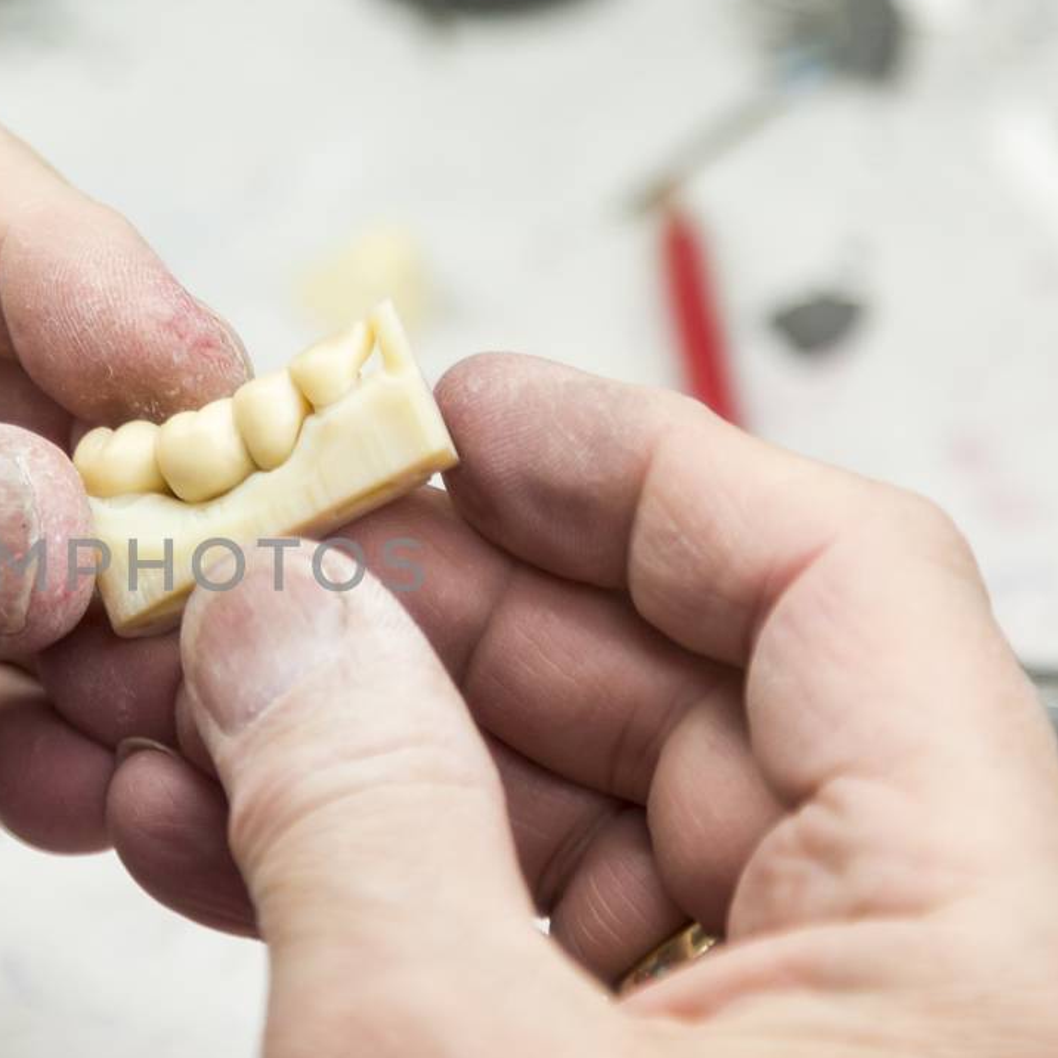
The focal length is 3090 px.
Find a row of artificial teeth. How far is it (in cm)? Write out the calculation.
Location: (226, 429)
Edge pixels: (89, 492), (373, 350)
Span in the image = sqrt((373 - 89)^2 + (492 - 350)^2) = 318 px
Actual span ≈ 2.9 cm
Distance from the camera = focal length * actual span / span in the image = 3090 * 2.9 / 318 = 28.2 cm
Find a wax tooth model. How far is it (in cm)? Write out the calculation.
Location: (259, 469)
Edge pixels: (98, 578), (424, 383)
Span in the image = sqrt((424 - 98)^2 + (578 - 383)^2) = 380 px
Actual span ≈ 3.4 cm
Distance from the camera = focal length * actual span / span in the image = 3090 * 3.4 / 380 = 27.6 cm
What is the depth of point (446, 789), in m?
0.244
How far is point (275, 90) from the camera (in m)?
0.442
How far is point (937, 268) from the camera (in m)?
0.407
